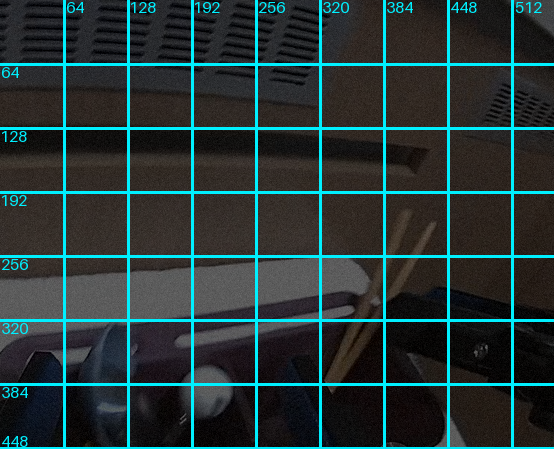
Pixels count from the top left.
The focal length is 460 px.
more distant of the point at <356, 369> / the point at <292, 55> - the point at <292, 55>
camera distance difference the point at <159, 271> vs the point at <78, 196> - 78 mm
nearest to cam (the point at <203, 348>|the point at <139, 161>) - the point at <203, 348>
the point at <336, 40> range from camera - 288 mm
